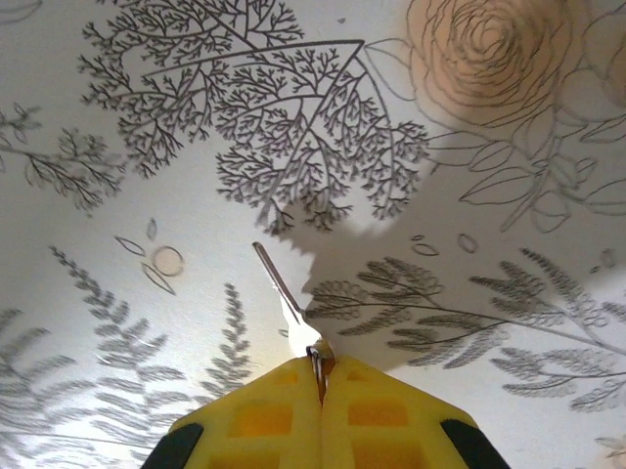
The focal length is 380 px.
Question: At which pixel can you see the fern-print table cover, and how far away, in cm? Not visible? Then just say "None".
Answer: (118, 323), 9.4 centimeters

